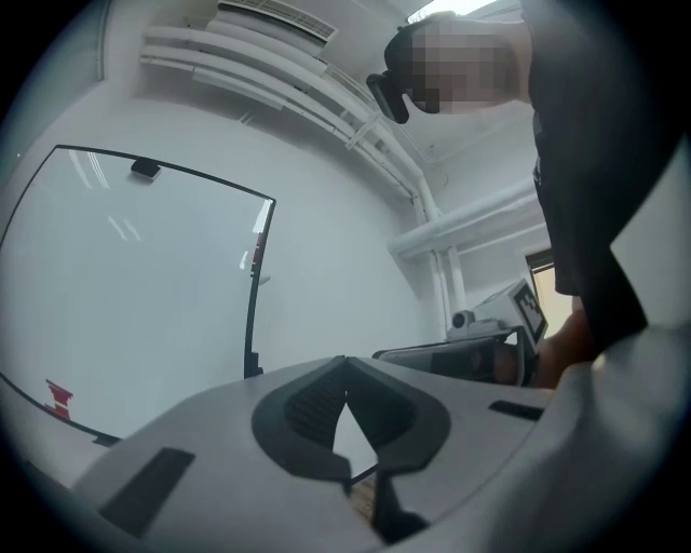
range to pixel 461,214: 3.6 feet
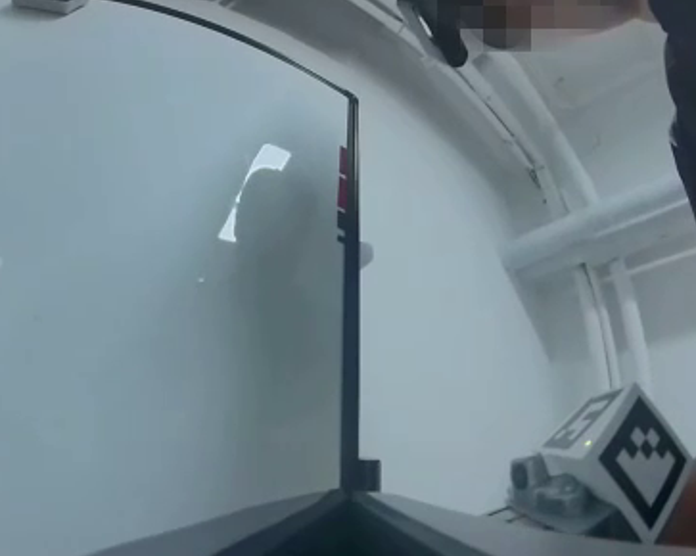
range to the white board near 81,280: 0.6 feet
